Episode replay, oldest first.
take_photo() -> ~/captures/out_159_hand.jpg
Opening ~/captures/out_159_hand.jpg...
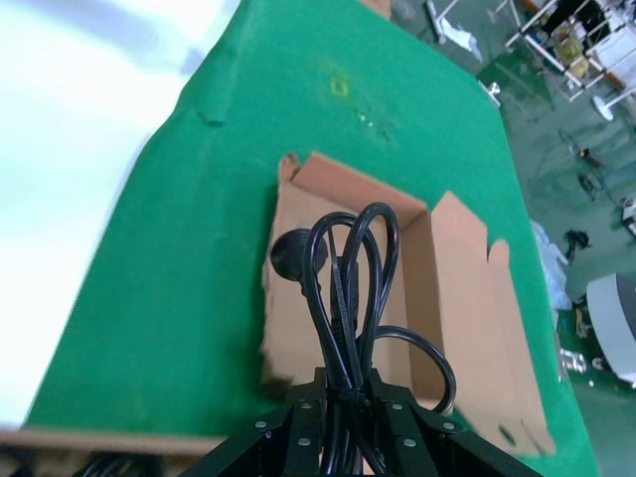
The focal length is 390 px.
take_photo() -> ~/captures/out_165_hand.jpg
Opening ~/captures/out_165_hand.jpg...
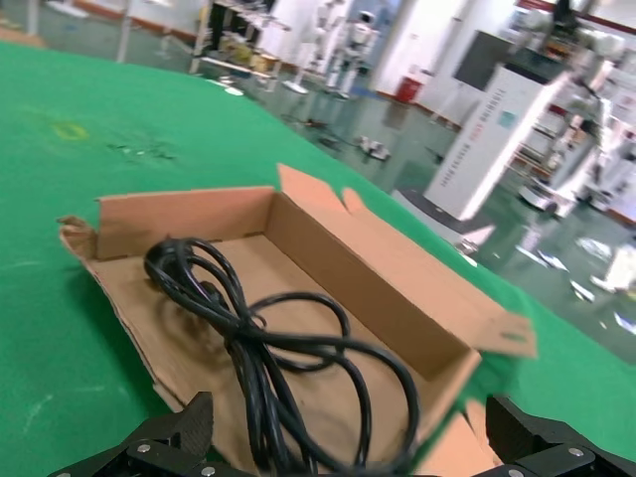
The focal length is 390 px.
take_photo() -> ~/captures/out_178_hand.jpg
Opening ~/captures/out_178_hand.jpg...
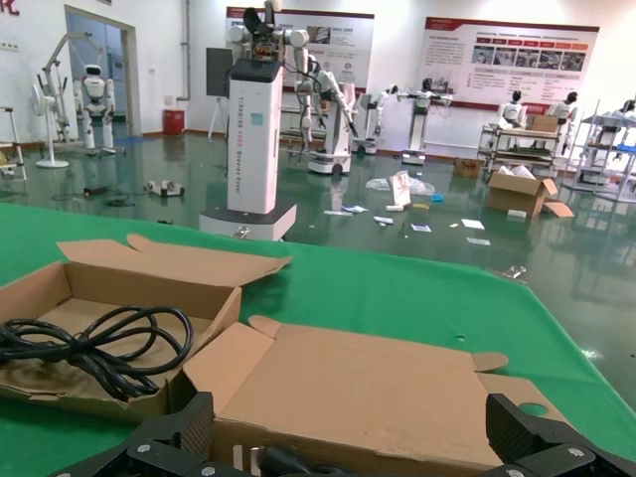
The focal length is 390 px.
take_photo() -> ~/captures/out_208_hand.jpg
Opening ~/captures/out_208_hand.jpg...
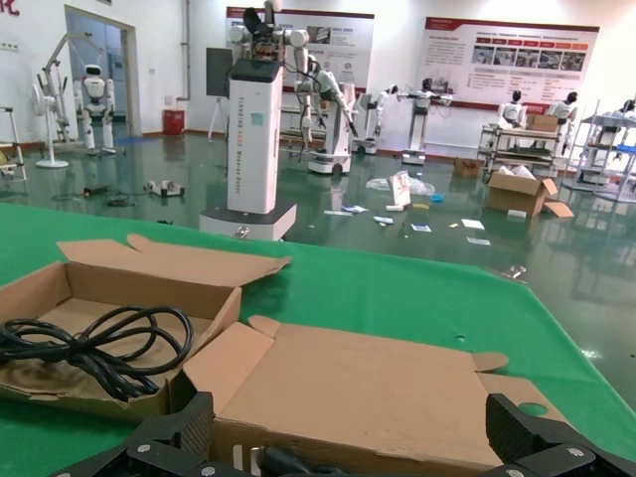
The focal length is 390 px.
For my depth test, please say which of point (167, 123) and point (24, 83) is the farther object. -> point (167, 123)
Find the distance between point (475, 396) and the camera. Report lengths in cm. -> ~37.3cm
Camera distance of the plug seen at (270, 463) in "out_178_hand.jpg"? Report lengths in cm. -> ~25.7cm
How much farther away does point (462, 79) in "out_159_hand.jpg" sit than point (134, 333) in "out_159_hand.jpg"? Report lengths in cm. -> ~56.6cm
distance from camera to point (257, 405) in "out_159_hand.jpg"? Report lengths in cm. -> ~33.8cm
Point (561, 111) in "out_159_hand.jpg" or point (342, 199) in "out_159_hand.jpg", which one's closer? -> point (342, 199) in "out_159_hand.jpg"
